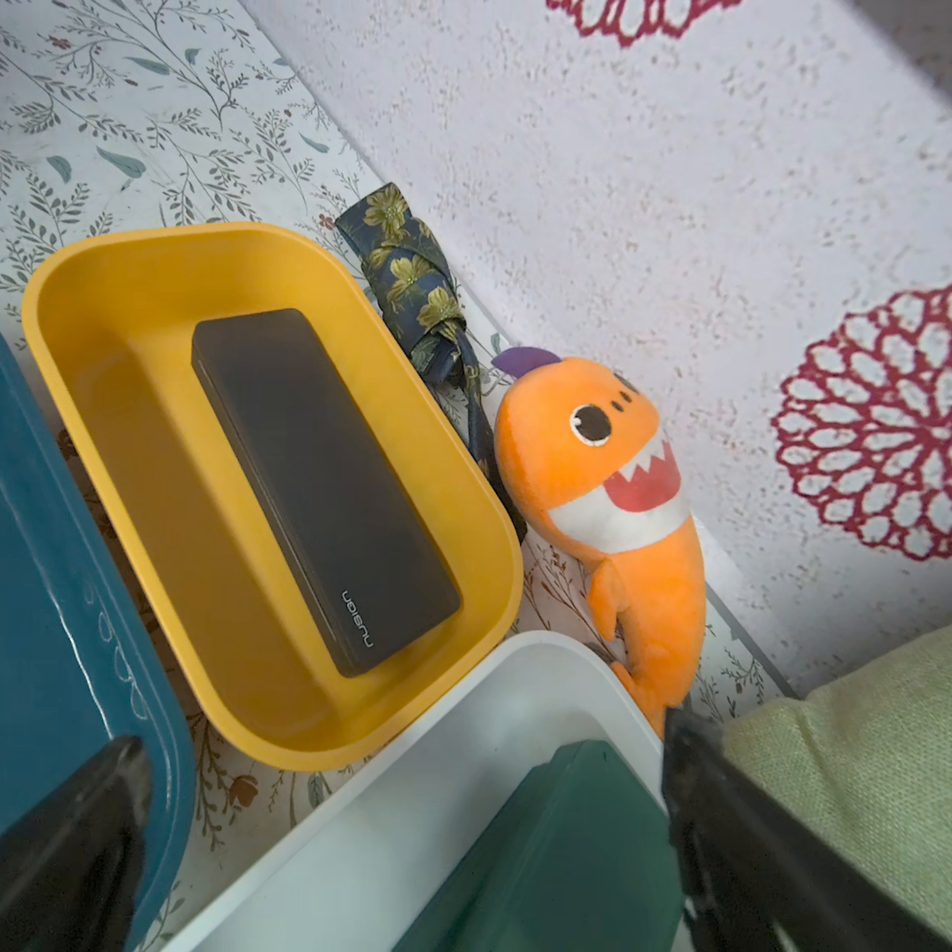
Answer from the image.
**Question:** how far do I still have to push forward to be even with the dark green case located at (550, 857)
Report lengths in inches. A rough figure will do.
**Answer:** around 3 inches

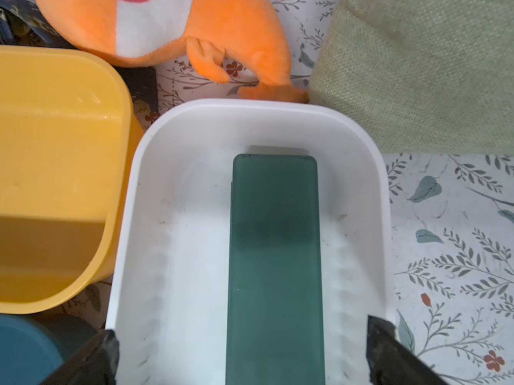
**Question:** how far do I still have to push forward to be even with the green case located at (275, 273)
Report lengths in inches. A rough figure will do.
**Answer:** around 3 inches

